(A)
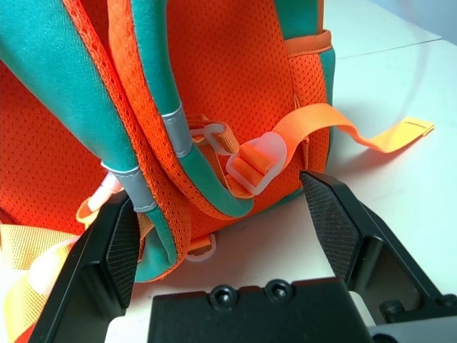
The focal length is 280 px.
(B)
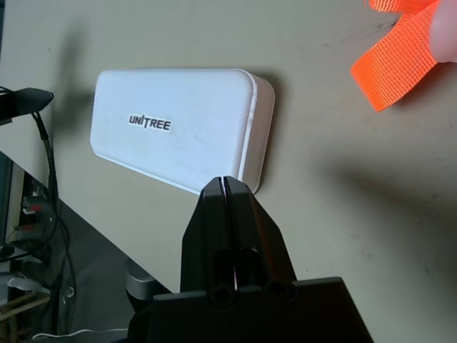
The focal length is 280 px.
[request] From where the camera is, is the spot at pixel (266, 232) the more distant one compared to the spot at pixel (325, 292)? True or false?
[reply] true
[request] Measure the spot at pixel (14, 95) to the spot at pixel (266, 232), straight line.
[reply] It comes to 0.432 meters.
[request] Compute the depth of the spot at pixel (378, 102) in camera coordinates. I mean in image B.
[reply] Roughly 0.151 meters.
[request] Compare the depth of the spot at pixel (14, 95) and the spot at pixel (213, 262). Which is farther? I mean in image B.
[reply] The spot at pixel (14, 95) is the more distant one.
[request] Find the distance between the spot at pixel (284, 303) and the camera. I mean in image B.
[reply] I'd say 0.066 meters.
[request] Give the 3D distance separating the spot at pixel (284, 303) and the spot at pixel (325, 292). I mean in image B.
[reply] About 0.011 meters apart.
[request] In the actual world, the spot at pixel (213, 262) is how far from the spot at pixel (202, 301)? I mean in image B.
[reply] Approximately 0.017 meters.
